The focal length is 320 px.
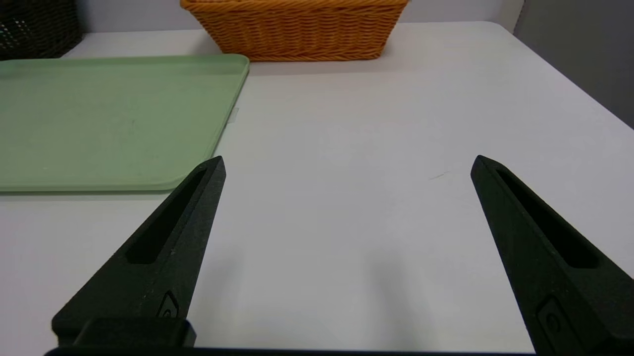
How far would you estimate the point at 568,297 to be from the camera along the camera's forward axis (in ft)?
0.223

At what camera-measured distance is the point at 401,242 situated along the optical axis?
218mm

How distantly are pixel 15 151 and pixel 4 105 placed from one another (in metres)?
0.115

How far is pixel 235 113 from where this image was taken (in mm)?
350

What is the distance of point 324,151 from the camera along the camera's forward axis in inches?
11.65

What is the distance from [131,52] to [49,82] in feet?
0.399

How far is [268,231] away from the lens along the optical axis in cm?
22.9

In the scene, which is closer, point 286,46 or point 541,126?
point 541,126

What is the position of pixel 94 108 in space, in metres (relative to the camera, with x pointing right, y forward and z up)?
(-0.255, 0.360, 0.081)

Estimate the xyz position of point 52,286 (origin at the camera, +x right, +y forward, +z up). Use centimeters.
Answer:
(-17.0, 20.2, -6.7)

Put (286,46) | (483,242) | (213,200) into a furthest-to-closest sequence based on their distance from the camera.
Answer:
(286,46) → (483,242) → (213,200)

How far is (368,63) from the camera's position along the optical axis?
0.438 meters

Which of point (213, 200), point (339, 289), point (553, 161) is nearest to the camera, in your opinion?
point (213, 200)

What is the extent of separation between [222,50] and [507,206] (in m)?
0.446

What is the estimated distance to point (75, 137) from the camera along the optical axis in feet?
1.050

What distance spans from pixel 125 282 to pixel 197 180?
4.2cm

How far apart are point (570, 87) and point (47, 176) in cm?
55.0

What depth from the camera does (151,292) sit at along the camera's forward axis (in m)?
0.066

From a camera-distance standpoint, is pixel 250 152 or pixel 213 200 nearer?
pixel 213 200

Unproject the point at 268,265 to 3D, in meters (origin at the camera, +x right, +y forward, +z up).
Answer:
(-0.033, 0.208, -0.056)

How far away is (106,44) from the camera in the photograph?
21.01 inches

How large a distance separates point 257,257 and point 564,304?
0.174 meters

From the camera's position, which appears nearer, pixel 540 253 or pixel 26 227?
pixel 540 253
